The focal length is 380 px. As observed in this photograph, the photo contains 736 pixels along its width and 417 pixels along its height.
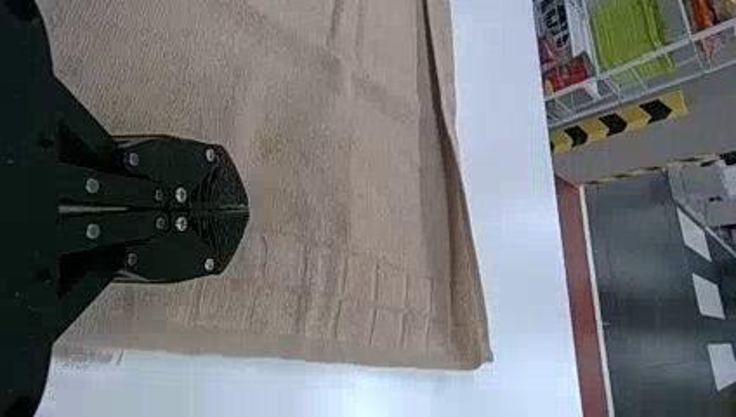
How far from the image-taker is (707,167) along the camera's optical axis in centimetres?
576.4

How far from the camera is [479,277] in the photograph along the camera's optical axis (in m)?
0.357

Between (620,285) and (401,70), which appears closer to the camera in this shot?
(401,70)

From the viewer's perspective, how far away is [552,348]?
43.1cm

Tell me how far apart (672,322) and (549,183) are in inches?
191.88

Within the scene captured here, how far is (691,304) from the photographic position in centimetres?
488.0

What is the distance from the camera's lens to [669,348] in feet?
12.443

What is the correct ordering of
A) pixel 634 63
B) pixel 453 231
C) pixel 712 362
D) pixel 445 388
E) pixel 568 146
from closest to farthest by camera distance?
pixel 445 388
pixel 453 231
pixel 634 63
pixel 568 146
pixel 712 362

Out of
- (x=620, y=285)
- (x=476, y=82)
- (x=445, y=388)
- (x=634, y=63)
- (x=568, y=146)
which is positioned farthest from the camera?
(x=620, y=285)

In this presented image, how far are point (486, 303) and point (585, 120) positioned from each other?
6.945 ft

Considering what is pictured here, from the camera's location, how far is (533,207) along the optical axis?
1.566 feet

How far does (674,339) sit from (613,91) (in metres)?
3.785

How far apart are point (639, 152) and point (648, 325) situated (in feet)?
7.022

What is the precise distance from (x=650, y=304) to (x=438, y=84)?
4.347m

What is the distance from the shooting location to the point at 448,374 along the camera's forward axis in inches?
12.32

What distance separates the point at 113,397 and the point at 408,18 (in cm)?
39.1

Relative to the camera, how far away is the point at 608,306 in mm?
2895

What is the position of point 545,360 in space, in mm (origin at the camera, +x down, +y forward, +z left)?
(171, 416, -192)

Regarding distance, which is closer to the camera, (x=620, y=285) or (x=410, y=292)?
(x=410, y=292)

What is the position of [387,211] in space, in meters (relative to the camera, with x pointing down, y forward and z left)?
(0.003, 0.315, -0.012)

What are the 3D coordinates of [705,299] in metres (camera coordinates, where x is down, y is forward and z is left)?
(1.372, 5.525, -4.907)

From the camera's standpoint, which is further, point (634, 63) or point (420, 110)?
point (634, 63)

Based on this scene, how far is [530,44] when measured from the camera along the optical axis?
586mm
